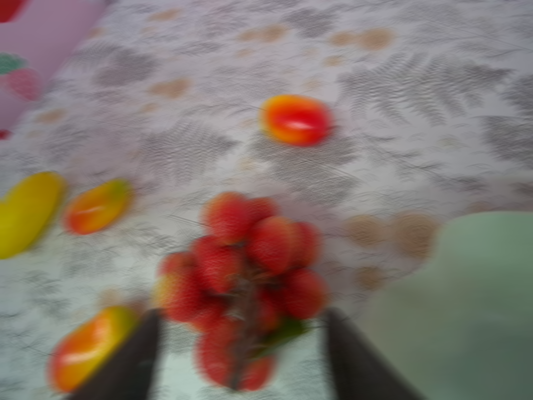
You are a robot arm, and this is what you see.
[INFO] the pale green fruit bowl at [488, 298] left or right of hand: right
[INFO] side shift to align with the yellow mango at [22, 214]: left: 29.0 centimeters
